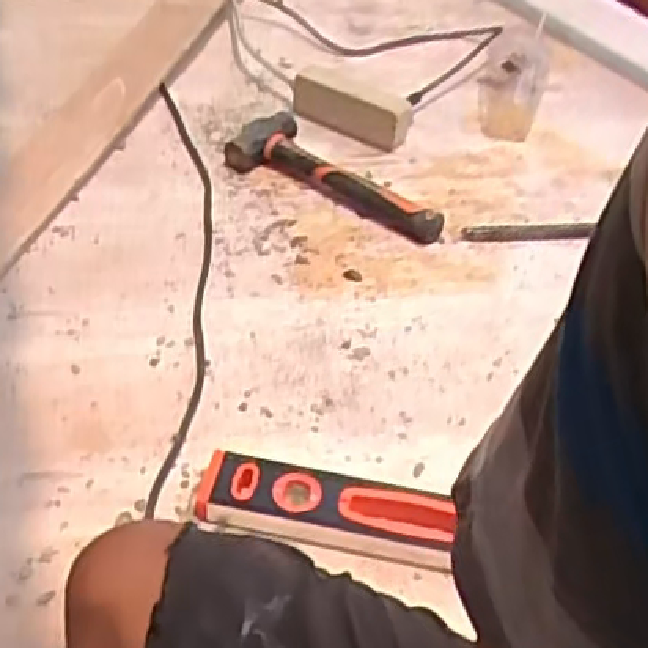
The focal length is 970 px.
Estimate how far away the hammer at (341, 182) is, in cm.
116.2
